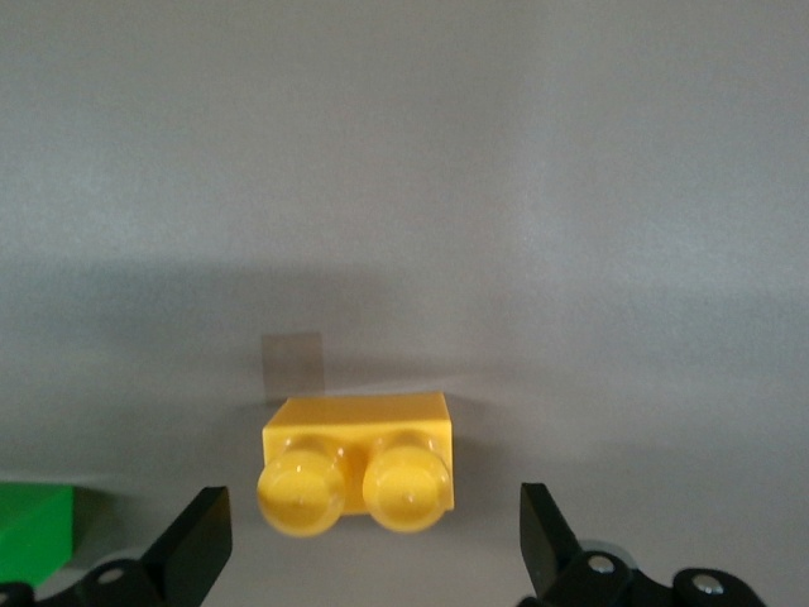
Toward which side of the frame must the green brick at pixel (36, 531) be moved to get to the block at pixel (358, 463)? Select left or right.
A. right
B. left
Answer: A. right
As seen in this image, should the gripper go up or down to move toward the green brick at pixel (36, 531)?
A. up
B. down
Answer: B. down
